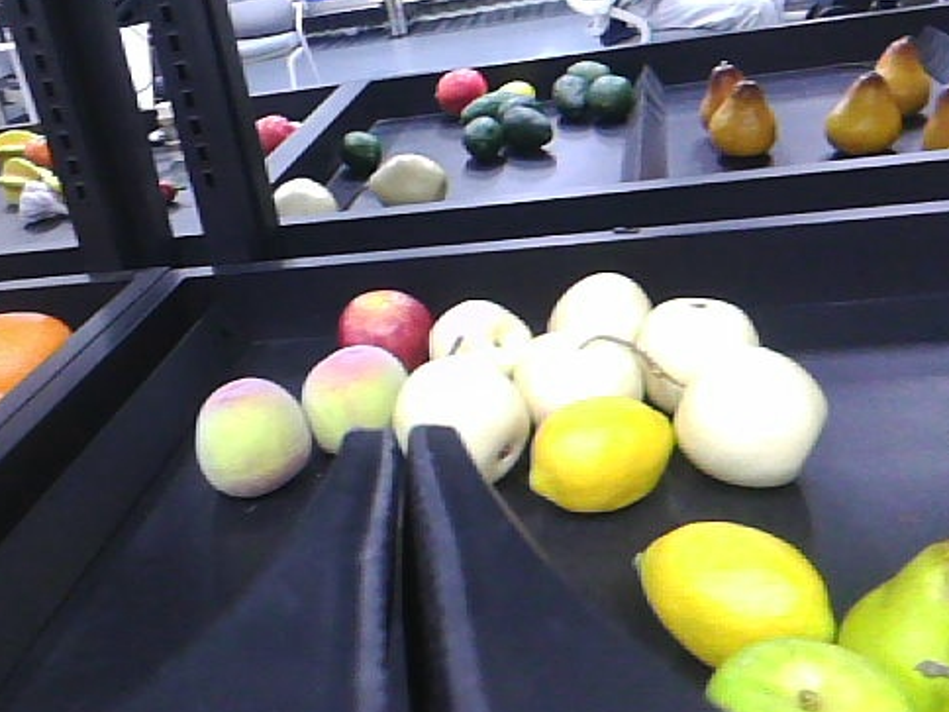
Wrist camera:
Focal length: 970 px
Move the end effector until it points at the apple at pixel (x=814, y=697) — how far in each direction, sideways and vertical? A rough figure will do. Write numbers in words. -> right: fifteen centimetres, down: twenty centimetres
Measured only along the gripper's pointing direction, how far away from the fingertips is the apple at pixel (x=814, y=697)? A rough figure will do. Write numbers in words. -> seventeen centimetres
